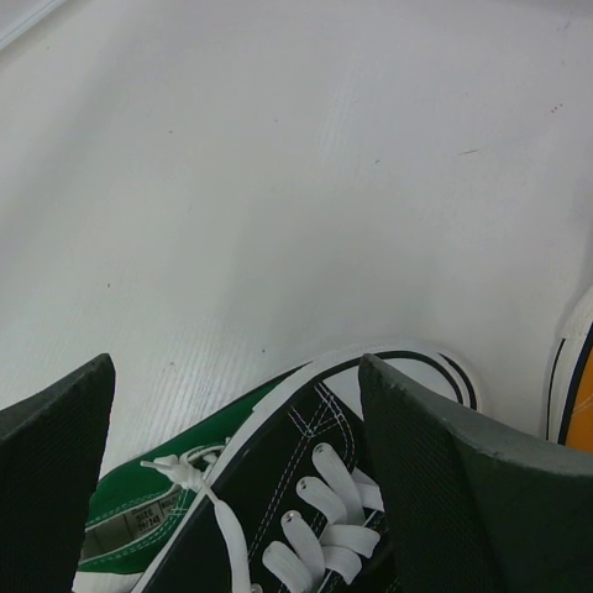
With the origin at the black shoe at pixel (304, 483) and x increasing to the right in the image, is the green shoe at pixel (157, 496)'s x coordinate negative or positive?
negative
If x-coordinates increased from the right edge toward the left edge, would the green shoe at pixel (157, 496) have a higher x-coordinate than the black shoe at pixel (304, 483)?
yes
